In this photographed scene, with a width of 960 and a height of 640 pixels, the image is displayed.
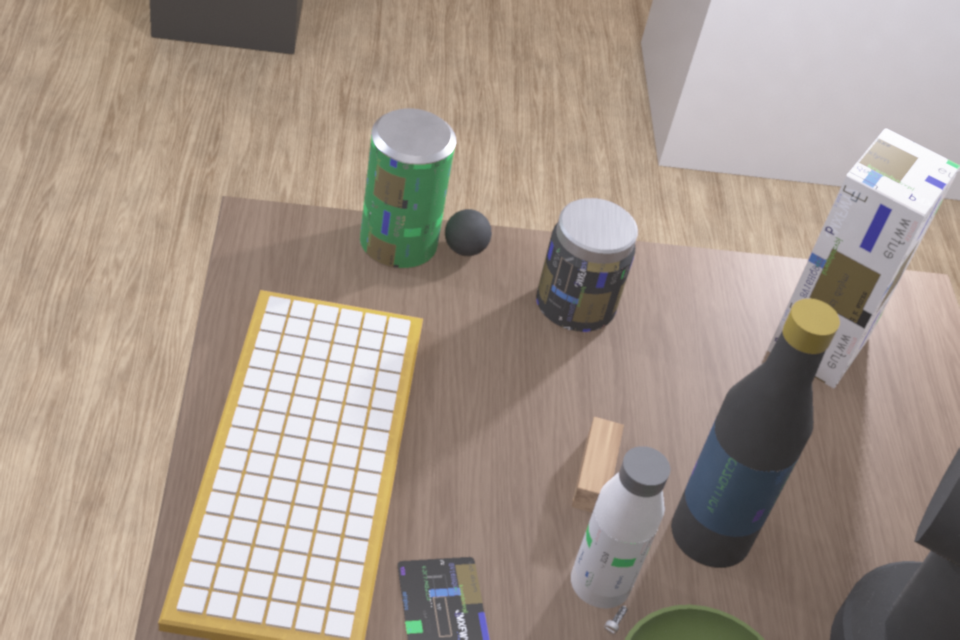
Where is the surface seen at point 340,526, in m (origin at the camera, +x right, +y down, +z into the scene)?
(-0.095, 0.140, 0.906)

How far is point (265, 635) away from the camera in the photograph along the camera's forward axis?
2.773 feet

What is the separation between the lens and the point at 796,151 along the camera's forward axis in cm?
223.3

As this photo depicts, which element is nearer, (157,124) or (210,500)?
(210,500)

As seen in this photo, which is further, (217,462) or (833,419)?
(833,419)

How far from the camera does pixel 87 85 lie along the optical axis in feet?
7.163

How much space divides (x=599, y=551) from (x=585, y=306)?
0.247 meters

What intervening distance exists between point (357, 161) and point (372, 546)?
4.338ft

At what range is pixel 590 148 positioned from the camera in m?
2.265

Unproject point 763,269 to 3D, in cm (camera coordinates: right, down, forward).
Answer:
(24.9, -4.4, 117.3)

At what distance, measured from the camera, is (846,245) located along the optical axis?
1.000m

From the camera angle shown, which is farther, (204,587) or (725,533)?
(725,533)

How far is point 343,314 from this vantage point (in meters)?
1.039

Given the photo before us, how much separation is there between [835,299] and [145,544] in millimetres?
939

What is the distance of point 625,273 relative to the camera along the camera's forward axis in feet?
3.443

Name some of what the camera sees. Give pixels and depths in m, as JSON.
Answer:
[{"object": "bottle", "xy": [754, 443], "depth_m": 0.850}]

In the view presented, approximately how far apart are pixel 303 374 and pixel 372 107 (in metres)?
1.324

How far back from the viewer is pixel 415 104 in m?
2.276
